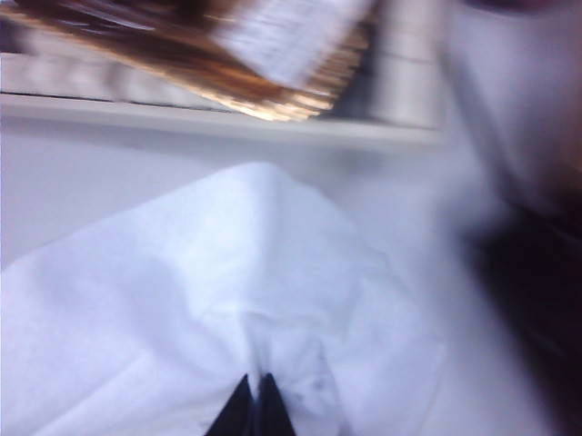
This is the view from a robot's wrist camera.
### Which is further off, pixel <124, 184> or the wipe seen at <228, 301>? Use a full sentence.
Of pixel <124, 184> and the wipe seen at <228, 301>, the one sitting further away is pixel <124, 184>.

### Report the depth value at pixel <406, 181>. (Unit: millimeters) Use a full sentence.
Along the camera's viewing axis, pixel <406, 181> is 196 mm out.

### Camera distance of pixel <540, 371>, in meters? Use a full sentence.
Pixel <540, 371> sits 0.16 m from the camera.

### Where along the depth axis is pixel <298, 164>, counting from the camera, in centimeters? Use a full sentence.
Pixel <298, 164> is at a depth of 21 cm.

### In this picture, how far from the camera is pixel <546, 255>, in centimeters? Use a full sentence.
The z-distance from the camera to pixel <546, 255> is 17 cm.

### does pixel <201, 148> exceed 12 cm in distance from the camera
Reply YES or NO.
YES

